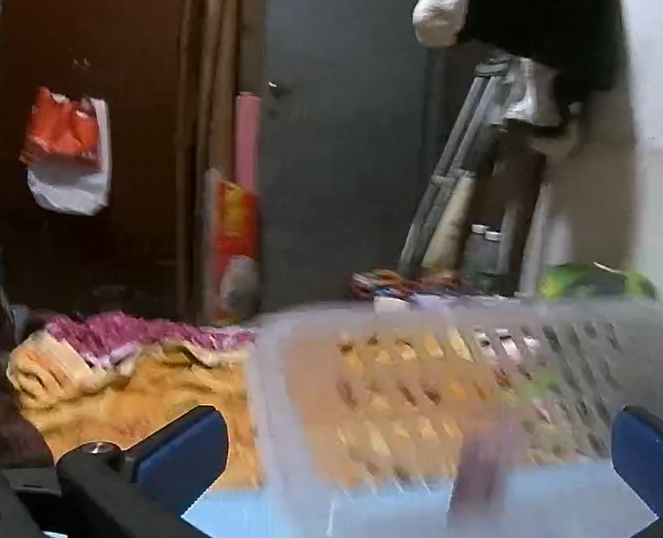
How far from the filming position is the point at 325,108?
2.554 m

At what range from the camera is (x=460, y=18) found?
1073 millimetres

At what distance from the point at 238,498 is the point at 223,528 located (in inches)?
1.17

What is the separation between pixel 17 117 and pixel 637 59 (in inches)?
84.03

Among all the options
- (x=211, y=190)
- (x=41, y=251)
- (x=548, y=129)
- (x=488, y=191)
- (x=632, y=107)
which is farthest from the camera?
(x=211, y=190)

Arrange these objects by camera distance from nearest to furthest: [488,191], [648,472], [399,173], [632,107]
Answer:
[648,472] → [632,107] → [488,191] → [399,173]

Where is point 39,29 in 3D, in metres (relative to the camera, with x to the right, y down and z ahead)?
(-1.169, -0.917, 1.987)

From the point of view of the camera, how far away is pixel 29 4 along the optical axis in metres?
1.950

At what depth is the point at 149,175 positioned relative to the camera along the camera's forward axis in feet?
7.243

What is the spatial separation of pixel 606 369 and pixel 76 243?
223.4 cm

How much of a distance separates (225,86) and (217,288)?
87.0 centimetres

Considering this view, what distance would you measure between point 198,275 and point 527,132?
1.578 meters

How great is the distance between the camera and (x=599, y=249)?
4.239ft

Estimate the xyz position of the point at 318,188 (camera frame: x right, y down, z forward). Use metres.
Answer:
(-0.062, -0.359, 2.640)

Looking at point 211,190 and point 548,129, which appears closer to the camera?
point 548,129

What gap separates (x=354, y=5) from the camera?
8.015 feet

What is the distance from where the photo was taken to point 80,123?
205.6 cm

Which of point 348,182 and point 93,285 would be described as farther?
point 348,182

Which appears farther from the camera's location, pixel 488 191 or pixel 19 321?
pixel 488 191

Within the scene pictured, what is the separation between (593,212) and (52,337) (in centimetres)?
124.7

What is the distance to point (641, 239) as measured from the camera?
1134 millimetres

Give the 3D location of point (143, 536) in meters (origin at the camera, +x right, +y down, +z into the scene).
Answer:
(-0.027, 0.036, 0.073)

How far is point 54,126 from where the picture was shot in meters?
2.036
